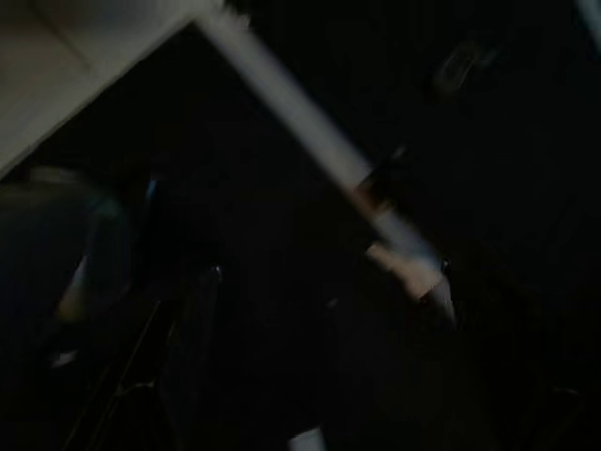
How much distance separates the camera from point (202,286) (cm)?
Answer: 9.7 cm
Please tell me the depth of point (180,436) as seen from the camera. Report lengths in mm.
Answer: 74 mm
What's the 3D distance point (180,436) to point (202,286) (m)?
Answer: 0.035 m
